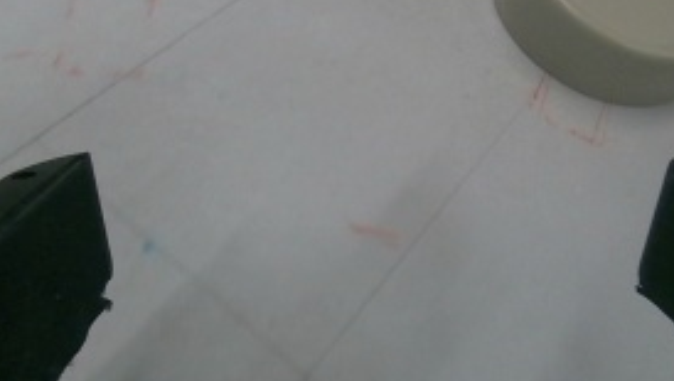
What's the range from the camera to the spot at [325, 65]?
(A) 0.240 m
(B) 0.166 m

(B)

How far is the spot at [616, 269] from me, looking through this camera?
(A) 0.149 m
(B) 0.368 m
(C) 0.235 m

(A)

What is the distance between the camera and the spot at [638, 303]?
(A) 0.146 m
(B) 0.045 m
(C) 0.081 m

(A)

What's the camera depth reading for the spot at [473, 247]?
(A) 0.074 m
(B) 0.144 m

(B)

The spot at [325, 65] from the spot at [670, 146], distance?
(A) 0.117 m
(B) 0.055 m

(A)

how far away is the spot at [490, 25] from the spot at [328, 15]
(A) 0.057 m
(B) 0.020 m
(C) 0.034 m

(A)

